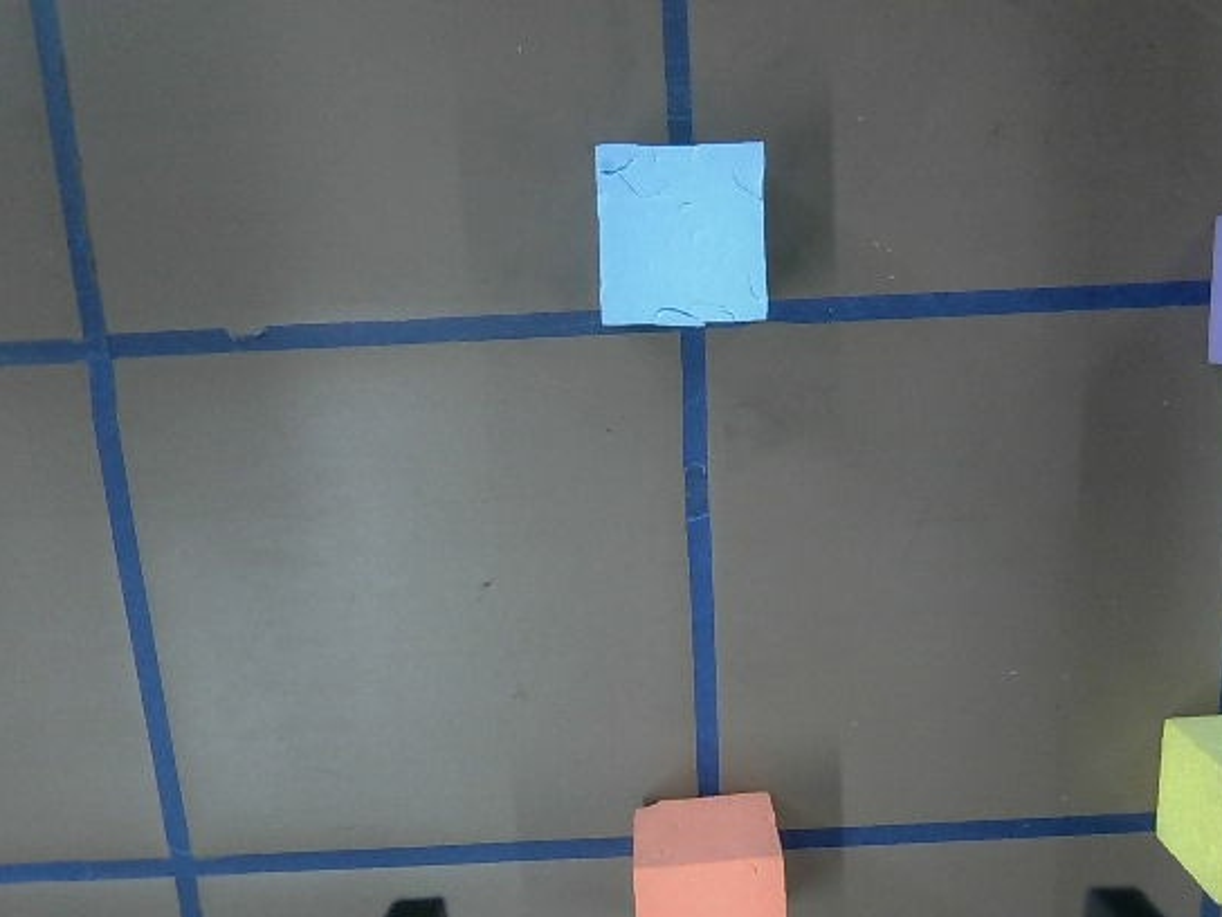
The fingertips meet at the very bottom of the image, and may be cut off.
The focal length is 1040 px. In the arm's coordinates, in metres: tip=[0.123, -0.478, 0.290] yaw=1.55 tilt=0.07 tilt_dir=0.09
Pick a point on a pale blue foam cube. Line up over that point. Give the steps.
Pale blue foam cube: pixel (681, 207)
Where the gripper would land: (706, 553)
Offset right in the image ≈ -0.009 m
Offset up in the image ≈ 0.135 m
Image right, in the arm's axes = (cos(yaw), sin(yaw)) = (cos(1.55), sin(1.55)) = (0.021, 1.000)
Image up, in the arm's axes = (-sin(yaw), cos(yaw)) = (-1.000, 0.021)
Move = offset right × image right + offset up × image up = -0.009 × (0.021, 1.000) + 0.135 × (-1.000, 0.021) = (-0.135, -0.006) m
New position = tip + move = (0.123, -0.478) + (-0.135, -0.006) = (-0.012, -0.484) m
Length of the move = √((-0.135)² + (-0.006)²) = 0.135 m
Already lined up (within 0.02 m)? 0.135 ≥ 0.02, so no
